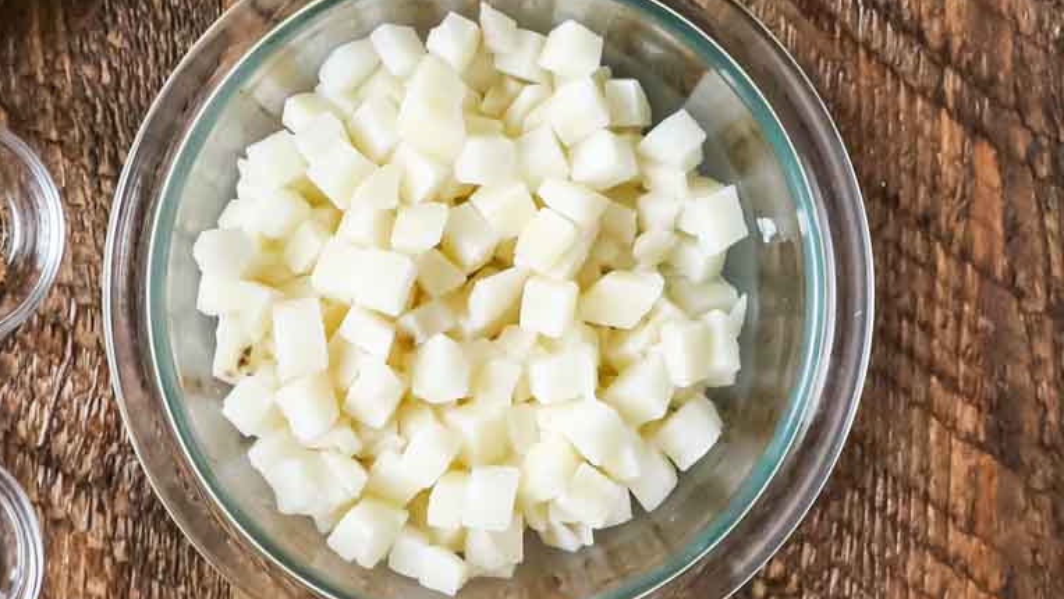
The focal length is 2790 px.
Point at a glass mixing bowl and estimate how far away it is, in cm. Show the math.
Pixel: (775, 277)
Edges: (135, 149), (850, 421)
Size in the image = √((850 - 135)² + (421 - 149)²) = 765 px
True size ≈ 19.2 cm
Depth = focal length · true size / size in the image = 2790 · 19.2 / 765 = 70.0 cm
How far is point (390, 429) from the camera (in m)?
0.684
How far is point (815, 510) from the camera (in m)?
0.724
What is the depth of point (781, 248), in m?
0.706
